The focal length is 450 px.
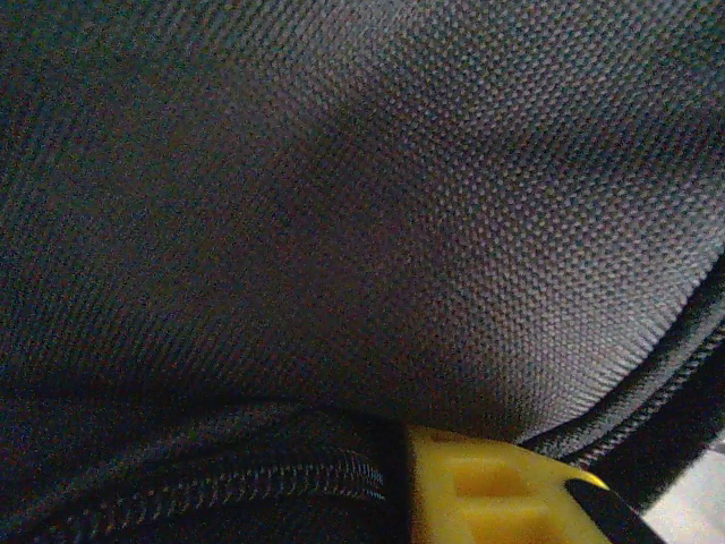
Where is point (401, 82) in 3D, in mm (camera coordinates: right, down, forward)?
(5, -27, 64)

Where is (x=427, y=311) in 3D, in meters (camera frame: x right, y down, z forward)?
(0.010, 0.007, 0.071)

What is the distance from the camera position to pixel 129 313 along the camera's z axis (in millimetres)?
67

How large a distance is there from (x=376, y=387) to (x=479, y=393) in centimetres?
1.8

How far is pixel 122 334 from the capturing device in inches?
2.65

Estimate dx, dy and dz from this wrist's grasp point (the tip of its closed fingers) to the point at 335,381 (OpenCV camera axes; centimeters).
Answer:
(-0.6, -1.6, -2.0)

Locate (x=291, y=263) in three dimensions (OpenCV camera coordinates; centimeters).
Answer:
(-1.1, -0.1, 6.8)

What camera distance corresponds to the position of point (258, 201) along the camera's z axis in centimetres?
6.6

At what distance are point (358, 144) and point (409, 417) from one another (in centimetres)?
4.7

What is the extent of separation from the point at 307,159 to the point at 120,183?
0.091ft

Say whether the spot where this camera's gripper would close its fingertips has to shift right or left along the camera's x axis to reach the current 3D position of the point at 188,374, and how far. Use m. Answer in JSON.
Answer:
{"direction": "left", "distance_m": 0.029}

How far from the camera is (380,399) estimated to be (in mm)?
76

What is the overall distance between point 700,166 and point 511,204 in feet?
0.09

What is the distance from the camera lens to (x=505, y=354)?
7.3cm

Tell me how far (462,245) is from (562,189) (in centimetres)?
1.7

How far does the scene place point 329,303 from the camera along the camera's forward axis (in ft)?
0.23

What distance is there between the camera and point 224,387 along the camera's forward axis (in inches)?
2.80

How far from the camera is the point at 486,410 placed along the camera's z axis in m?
0.08

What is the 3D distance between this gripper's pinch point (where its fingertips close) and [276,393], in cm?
3.0

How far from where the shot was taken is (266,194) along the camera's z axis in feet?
0.21

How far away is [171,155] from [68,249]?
2.1cm
